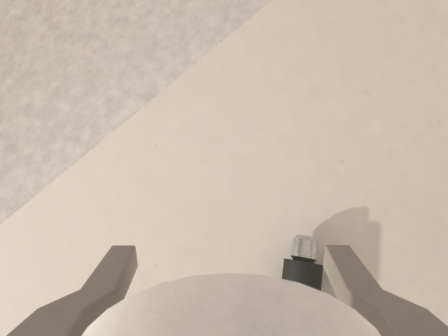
Aligning the fingers with the plug, as seen in the wrist camera, takes a vertical move of 3.1 cm down.
The gripper's remaining advance to be level with the plug is 3.6 cm.
To line the gripper up with the plug, it needs to move 3.9 cm right.
